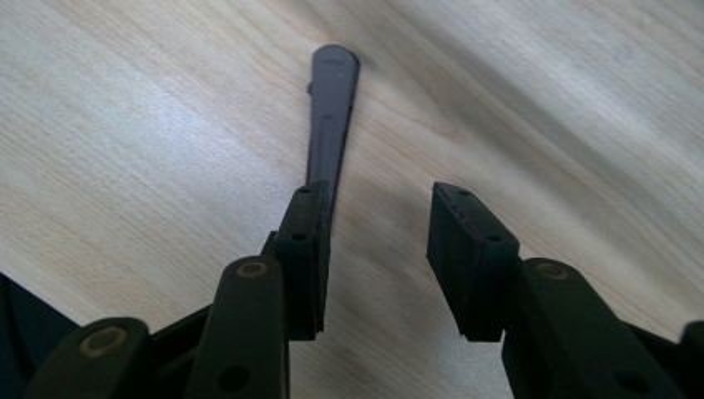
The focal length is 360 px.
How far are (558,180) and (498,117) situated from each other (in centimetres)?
2.8

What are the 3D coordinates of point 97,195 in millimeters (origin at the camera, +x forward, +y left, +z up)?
(124, 88, 1)

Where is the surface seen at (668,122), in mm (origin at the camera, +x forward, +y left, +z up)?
(109, -96, 23)

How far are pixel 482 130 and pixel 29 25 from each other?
149mm

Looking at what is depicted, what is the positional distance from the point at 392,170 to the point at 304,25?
0.05 meters

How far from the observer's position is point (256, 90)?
11.5cm

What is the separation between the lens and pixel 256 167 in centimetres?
11.9

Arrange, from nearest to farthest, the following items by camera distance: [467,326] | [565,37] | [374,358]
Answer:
[467,326], [565,37], [374,358]

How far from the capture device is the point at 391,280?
12.3 cm

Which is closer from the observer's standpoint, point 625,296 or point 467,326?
point 467,326

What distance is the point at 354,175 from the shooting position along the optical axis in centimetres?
11.7

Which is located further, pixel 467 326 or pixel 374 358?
pixel 374 358

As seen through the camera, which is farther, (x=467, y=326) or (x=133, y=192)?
(x=133, y=192)

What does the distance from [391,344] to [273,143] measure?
0.263ft

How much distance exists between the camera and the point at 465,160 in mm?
114

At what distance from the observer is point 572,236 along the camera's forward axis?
0.381 ft

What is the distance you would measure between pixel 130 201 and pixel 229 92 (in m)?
0.05

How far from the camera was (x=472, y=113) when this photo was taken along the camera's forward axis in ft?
0.37

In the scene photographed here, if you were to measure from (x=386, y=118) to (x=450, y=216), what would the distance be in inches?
1.74

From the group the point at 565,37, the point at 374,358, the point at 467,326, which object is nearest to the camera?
the point at 467,326

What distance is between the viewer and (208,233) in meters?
0.12

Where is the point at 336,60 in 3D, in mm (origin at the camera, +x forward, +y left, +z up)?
(103, 4, 40)

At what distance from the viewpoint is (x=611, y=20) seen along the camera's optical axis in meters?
0.10
